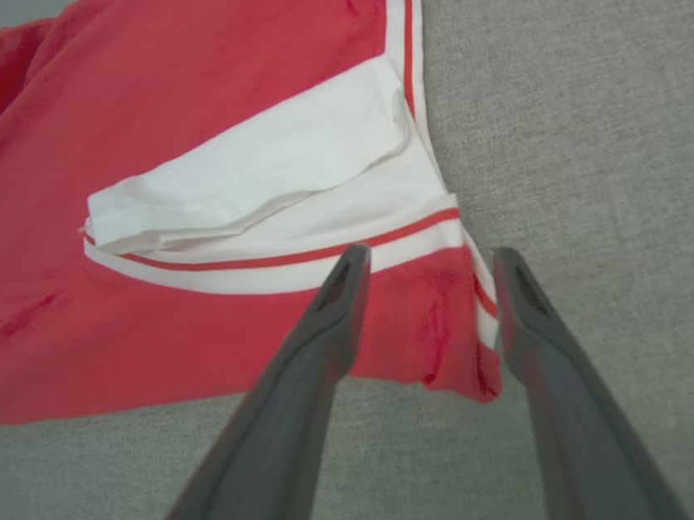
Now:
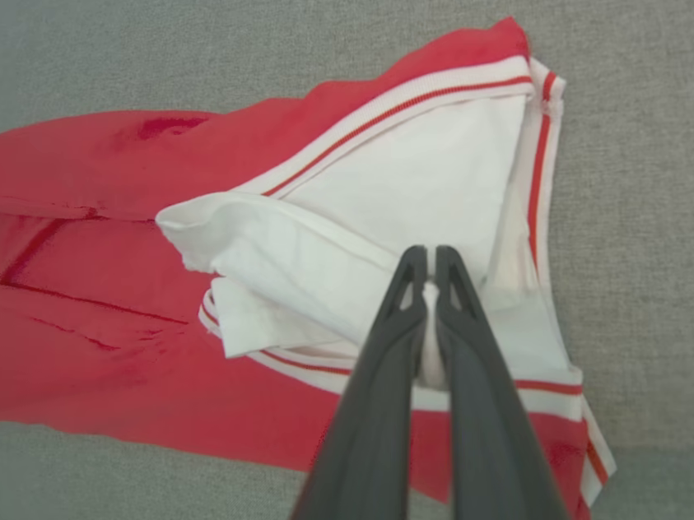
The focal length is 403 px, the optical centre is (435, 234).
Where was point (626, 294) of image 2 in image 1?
[510, 136]
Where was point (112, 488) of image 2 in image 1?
[17, 491]
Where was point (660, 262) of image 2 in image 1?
[535, 99]
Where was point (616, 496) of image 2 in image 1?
hidden
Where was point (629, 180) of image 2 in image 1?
[493, 37]
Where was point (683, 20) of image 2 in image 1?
out of view
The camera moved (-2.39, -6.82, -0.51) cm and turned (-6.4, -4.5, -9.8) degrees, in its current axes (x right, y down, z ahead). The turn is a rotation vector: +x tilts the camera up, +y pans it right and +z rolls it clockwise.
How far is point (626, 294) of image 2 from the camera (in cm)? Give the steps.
Same point in image 1: (510, 136)
Lens distortion: small
Corrected for the turn = (510, 136) rotated by (6.4, 4.5, 9.8) degrees = (567, 102)
Shift in y = 102 − 294 = -192 px
Pixels from centre = 102 − 234 = -132 px
Depth = (focal length × move down − pixels from centre × move ahead) ÷ shift = (403 × (-6.82) − (-132) × (-0.51)) ÷ (-192) = (-2748.46 − 67.32) ÷ (-192) = -2815.78 ÷ (-192) = 14.7 cm
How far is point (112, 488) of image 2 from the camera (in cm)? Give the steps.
Same point in image 1: (17, 491)
Lens distortion: too large to triangulate
Estimated depth ≈ 20.0 cm
